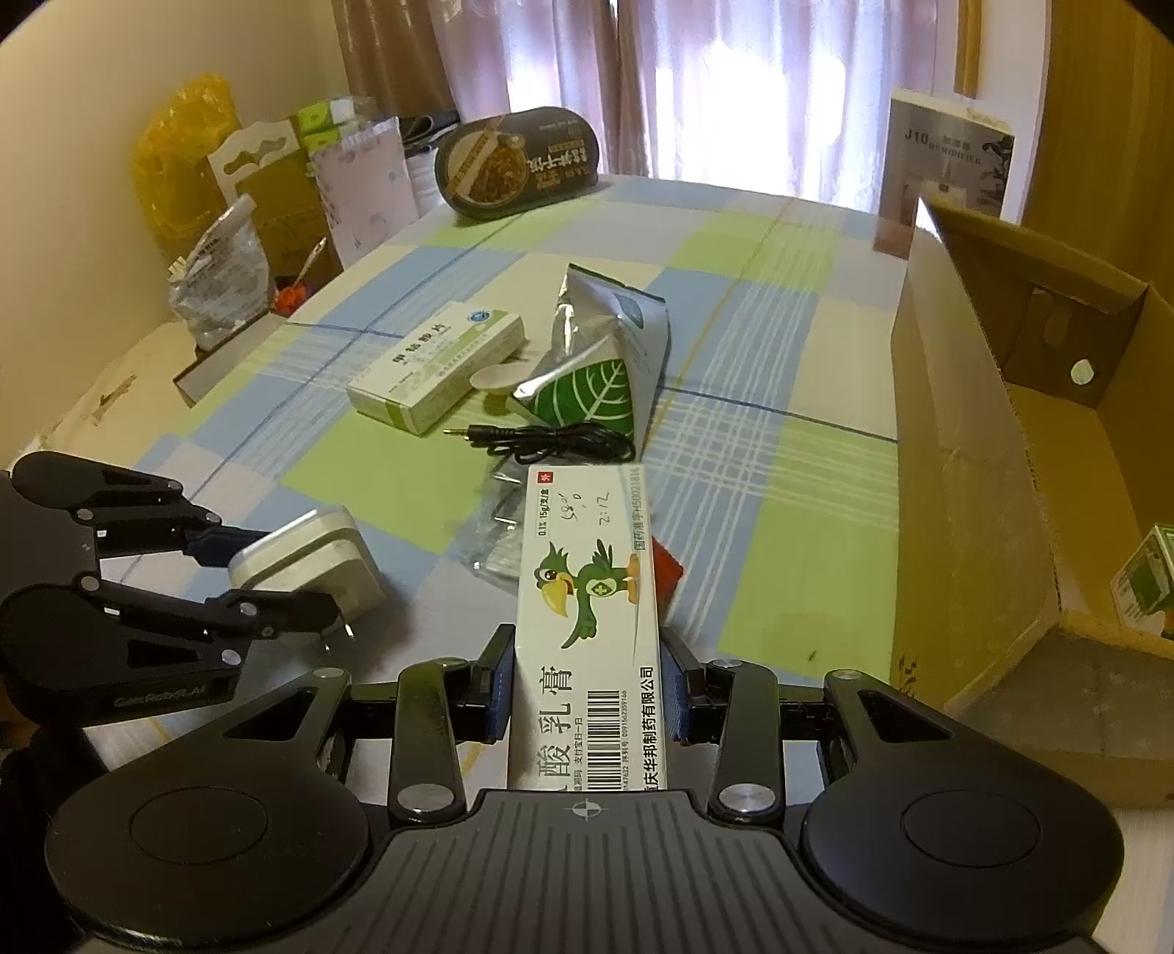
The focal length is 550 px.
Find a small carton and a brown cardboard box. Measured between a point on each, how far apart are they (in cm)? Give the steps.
Small carton: at (588, 726), depth: about 11.9 cm
Brown cardboard box: at (1033, 478), depth: about 11.0 cm
Gap in the image plane: about 13.2 cm
Depth gap = 11.9 - 11.0 = 0.9 cm
Distance = sqrt(gap in the image plane^2 + depth gap^2) = sqrt(13.2^2 + 0.9^2) = 13.2 cm
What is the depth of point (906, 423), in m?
0.283
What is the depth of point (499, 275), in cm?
48.8
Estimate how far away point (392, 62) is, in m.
1.320
